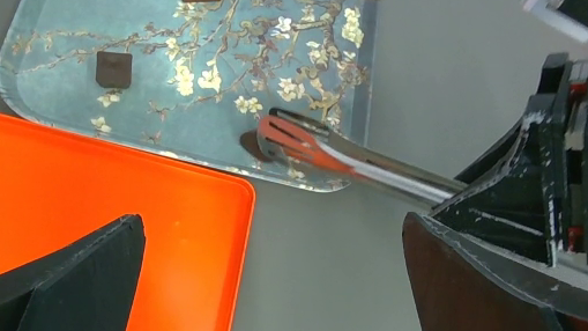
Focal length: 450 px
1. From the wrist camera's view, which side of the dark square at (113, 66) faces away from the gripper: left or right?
Left.
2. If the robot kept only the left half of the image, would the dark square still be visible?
Yes.
